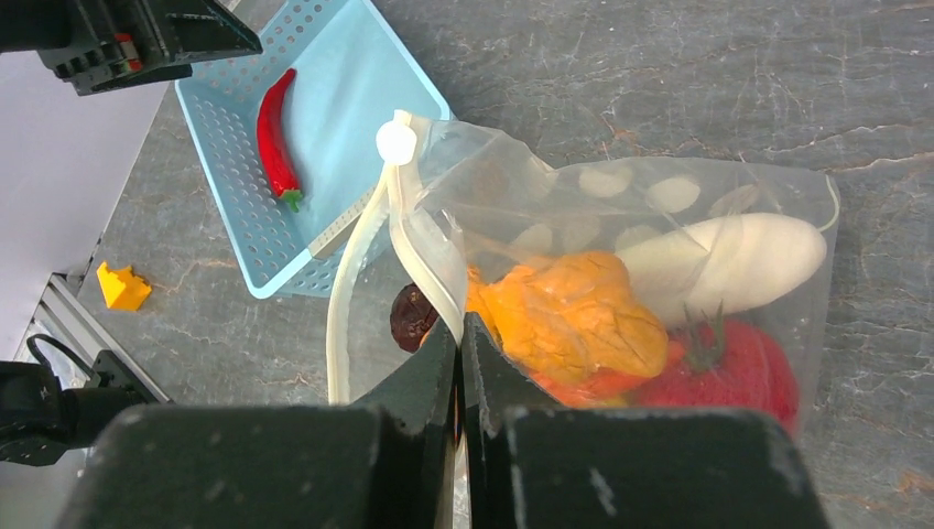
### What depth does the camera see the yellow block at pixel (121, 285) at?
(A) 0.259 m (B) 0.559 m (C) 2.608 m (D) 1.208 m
B

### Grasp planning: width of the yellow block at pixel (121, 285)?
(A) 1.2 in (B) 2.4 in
B

